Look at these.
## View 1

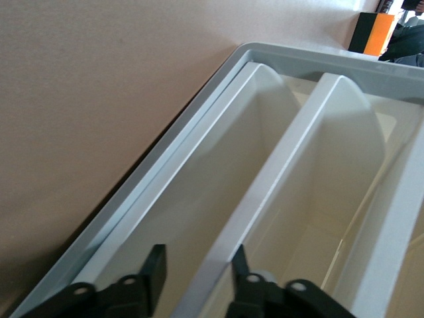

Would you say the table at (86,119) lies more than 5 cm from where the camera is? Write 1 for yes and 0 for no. 1
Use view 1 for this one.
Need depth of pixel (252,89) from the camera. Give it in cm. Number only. 21.3
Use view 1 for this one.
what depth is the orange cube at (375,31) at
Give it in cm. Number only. 53.2
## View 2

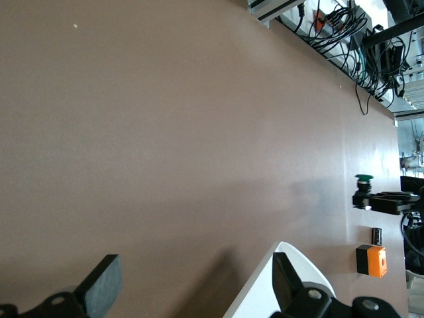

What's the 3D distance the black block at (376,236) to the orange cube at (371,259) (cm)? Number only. 19.9
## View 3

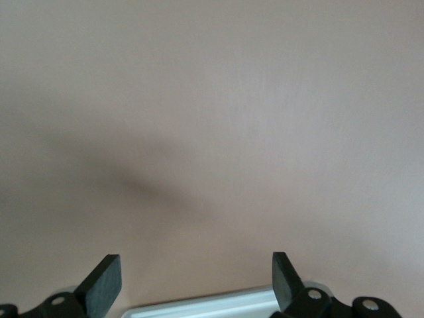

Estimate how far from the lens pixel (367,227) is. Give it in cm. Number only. 38.3
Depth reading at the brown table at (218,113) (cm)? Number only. 32.6
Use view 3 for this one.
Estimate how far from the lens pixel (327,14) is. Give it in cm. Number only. 31.6
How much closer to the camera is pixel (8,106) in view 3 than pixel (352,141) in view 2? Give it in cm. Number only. 54.8
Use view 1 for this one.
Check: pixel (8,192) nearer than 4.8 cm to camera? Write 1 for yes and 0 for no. 0
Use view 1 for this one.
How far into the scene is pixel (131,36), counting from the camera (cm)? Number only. 13.7
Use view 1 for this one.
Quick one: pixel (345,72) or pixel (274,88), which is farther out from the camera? pixel (274,88)
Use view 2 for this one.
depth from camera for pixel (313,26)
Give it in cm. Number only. 65.0
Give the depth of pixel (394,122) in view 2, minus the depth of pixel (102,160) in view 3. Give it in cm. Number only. 96.2
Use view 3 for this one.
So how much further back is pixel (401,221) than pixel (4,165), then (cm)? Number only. 7.7
